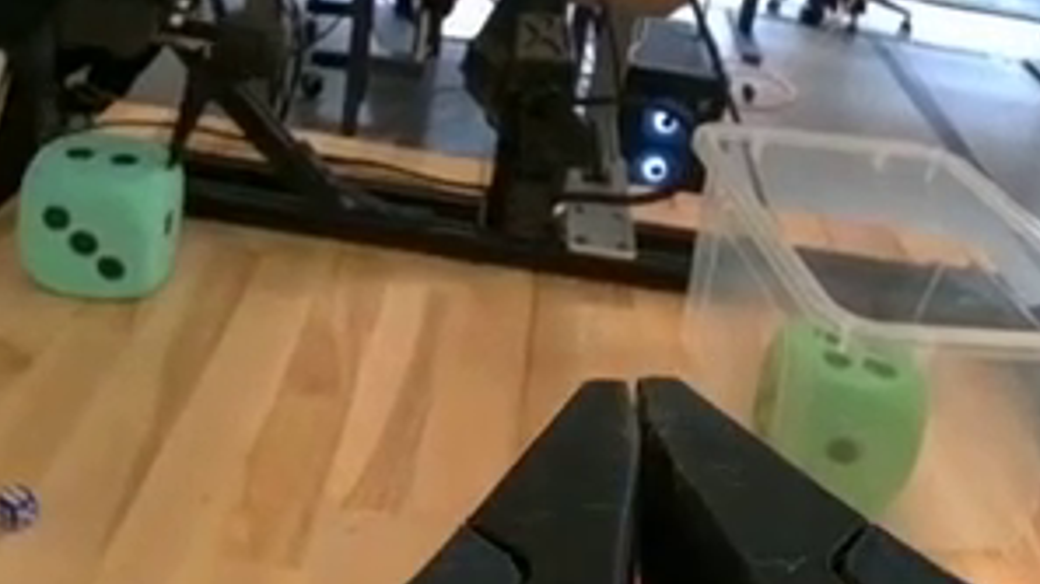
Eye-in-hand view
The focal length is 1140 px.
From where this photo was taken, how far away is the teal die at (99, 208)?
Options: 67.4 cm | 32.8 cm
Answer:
67.4 cm
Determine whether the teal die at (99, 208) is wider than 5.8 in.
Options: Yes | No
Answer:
No
